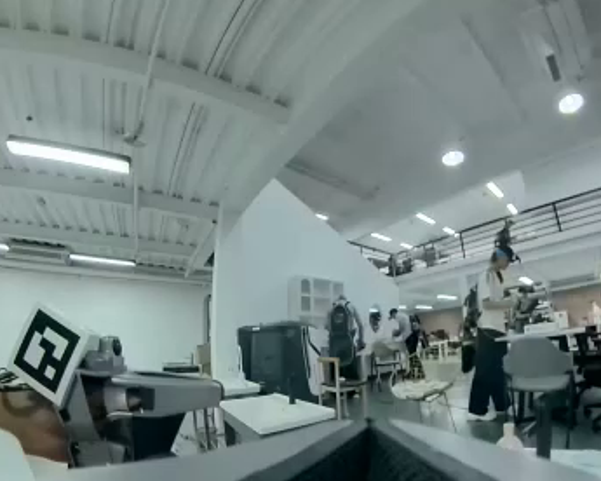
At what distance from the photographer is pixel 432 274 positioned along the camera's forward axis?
5845mm

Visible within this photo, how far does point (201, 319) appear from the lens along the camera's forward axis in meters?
5.267

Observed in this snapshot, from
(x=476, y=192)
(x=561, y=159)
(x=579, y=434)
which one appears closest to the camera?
(x=579, y=434)

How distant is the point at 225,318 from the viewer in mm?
2766

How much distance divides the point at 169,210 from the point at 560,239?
6.771m

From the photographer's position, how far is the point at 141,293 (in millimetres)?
5056

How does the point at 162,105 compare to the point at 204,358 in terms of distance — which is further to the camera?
the point at 204,358

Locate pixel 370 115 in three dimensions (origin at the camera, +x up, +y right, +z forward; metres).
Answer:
(2.730, 1.374, 5.440)

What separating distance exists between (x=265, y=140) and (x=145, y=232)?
119.16 inches

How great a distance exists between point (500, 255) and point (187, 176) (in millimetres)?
3321

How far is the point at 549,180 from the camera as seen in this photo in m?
4.422

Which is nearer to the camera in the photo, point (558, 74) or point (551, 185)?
point (558, 74)

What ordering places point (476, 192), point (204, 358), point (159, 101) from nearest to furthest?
1. point (159, 101)
2. point (204, 358)
3. point (476, 192)

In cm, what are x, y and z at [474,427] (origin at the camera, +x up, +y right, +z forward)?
(-152.4, 135.8, 148.0)

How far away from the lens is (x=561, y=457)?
30.0cm

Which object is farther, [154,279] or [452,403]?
[154,279]

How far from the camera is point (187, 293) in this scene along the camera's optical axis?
17.657 feet

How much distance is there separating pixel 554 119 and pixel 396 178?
14.091ft

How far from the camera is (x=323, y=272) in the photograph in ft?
14.705

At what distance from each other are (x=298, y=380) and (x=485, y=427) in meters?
1.816

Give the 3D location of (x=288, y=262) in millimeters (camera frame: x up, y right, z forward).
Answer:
(-335, -195, 4187)

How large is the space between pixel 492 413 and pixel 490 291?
1.141 m

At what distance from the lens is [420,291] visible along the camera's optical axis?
6.143 meters
